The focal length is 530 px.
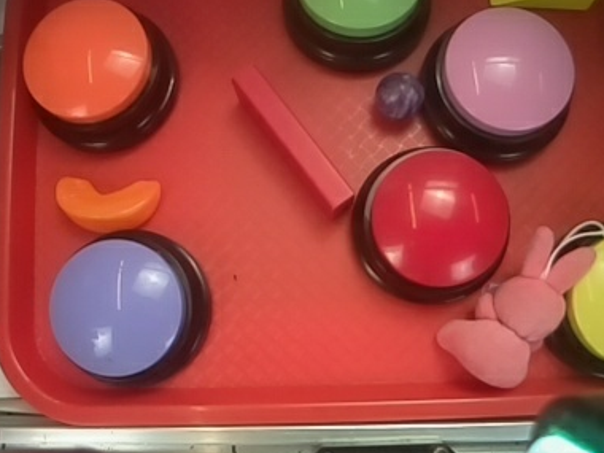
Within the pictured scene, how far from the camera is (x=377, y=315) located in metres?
0.29

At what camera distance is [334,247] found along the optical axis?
29.8cm

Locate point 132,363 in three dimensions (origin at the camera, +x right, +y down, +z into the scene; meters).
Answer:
(-0.086, 0.068, 0.263)

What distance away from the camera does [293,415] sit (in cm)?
27.2

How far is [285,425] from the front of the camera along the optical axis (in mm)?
276

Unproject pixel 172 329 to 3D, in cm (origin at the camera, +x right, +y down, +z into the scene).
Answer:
(-6.6, 5.2, 26.5)

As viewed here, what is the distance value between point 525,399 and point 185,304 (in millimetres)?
186

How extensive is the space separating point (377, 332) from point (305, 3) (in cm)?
18.0

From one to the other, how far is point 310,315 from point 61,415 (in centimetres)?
14.9

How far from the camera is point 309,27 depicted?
0.982ft

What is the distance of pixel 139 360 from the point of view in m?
0.26

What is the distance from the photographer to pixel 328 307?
0.29 m

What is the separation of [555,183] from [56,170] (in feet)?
0.96

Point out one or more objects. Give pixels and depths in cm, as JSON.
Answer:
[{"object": "red button", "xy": [431, 221], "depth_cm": 26.6}, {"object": "red block", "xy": [293, 139], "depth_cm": 28.9}]

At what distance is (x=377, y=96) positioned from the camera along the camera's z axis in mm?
294
